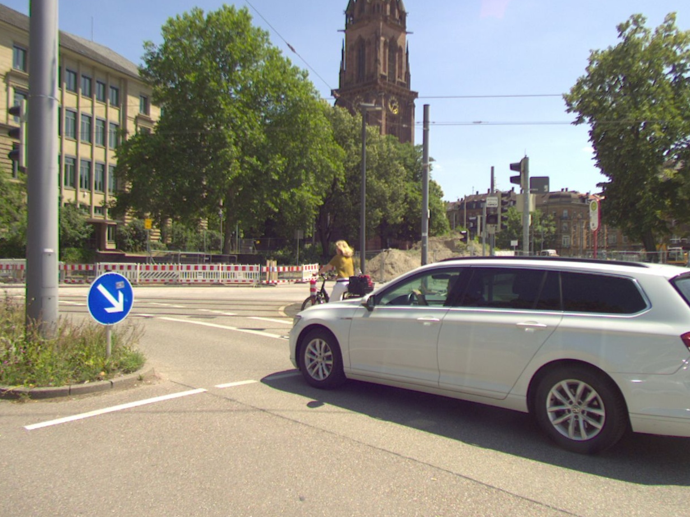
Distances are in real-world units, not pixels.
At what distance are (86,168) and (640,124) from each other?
164ft

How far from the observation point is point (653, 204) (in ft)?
144

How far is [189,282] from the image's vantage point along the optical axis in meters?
29.4

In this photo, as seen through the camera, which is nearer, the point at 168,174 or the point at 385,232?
the point at 168,174

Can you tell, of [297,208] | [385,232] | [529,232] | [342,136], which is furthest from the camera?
[385,232]

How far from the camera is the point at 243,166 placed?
1590 inches

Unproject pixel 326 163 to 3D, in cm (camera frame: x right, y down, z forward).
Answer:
(-146, -745, 4497)

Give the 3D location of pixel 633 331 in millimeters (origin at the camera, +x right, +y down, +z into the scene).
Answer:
(2047, 502, 3942)

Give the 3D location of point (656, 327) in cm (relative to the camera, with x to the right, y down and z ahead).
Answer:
(217, 47, 386)

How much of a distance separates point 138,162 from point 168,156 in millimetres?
2155

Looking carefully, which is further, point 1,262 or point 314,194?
point 314,194

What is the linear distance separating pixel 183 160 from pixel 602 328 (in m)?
41.3

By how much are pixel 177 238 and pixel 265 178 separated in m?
23.2

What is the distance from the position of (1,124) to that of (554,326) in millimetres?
51545

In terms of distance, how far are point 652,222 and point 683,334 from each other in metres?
43.2

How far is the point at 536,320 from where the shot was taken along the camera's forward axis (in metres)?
4.41

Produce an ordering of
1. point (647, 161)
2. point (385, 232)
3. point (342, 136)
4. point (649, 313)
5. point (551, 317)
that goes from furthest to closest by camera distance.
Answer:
point (385, 232) > point (342, 136) > point (647, 161) > point (551, 317) > point (649, 313)

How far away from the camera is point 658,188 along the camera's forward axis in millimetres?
43315

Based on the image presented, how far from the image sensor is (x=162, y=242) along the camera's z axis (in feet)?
218

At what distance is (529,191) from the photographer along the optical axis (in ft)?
37.3

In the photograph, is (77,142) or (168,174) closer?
(168,174)

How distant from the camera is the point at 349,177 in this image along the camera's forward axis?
52.3 m

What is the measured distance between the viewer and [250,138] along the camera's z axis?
40581mm
